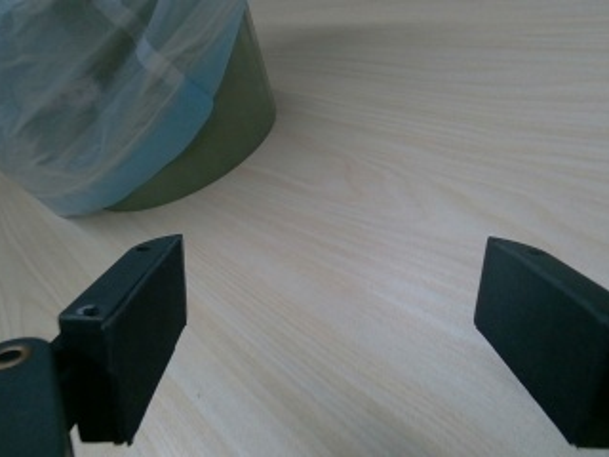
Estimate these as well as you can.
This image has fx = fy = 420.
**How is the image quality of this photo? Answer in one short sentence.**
The photo is slightly soft and grainy, with dim, even light.

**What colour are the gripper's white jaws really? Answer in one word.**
Black

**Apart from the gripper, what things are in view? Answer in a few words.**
Green bin, blue plastic bag, pale wood-grain surface

**How far from the camera would you say the surface at (448, 128) is? Answer in cm. Use a full sentence.**
Seen from the camera, the surface at (448, 128) lies at a depth of 24.1 cm.

**Range to the dark green bin located at (219, 143)? Answer in cm. Use a full sentence.**
Looking through the camera, the dark green bin located at (219, 143) is about 26.4 cm away.

**In this image, which is closer: the surface at (210, 364) or the surface at (377, 52)? Use a full sentence.**
Of the surface at (210, 364) and the surface at (377, 52), the lower depth value goes to the surface at (210, 364).

